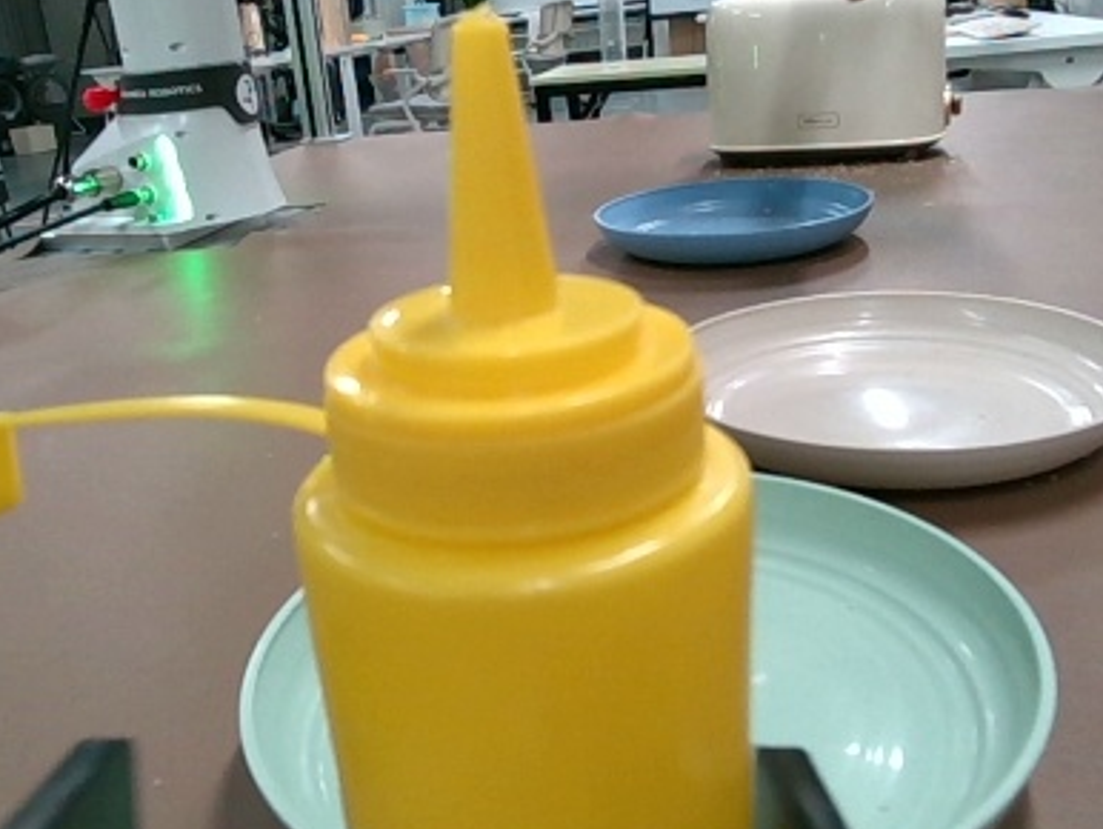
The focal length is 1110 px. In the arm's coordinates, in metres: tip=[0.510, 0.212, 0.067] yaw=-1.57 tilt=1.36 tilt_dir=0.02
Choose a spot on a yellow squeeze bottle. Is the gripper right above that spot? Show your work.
Yellow squeeze bottle: at (524, 510)
Spot straight below the gripper: below the picture
Error right in the picture ≈ 0.017 m
Error up in the picture ≈ -0.058 m, ignoring height (the point only appears above the landing spot because of the viewpoint)
Picture right, in the arm's axes = (cos(yaw), sin(yaw)) = (cos(-1.57), sin(-1.57)) = (0.001, -1.000)
Picture up, in the arm's axes = (-sin(yaw), cos(yaw)) = (1.000, 0.001)
Move = error right × picture right + error up × picture up = 0.017 × (0.001, -1.000) + (-0.058) × (1.000, 0.001) = (-0.058, -0.017) m
Target = tip + move = (0.510, 0.212) + (-0.058, -0.017) = (0.452, 0.195) m
Distance to move = √((-0.058)² + (-0.017)²) = 0.060 m
Lined up (within 0.02 m)? 0.060 ≥ 0.02, so no
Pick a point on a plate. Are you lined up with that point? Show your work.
Plate: at (904, 664)
Spot straight below the gripper: below the picture
Error right in the picture ≈ 0.104 m
Error up in the picture ≈ 0.113 m
Picture right, in the arm's axes = (cos(yaw), sin(yaw)) = (cos(-1.57), sin(-1.57)) = (0.001, -1.000)
Picture up, in the arm's axes = (-sin(yaw), cos(yaw)) = (1.000, 0.001)
Move = error right × picture right + error up × picture up = 0.104 × (0.001, -1.000) + 0.113 × (1.000, 0.001) = (0.113, -0.104) m
Target = tip + move = (0.510, 0.212) + (0.113, -0.104) = (0.623, 0.108) m
Distance to move = √(0.113² + (-0.104)²) = 0.154 m
Lined up (within 0.02 m)? 0.154 ≥ 0.02, so no
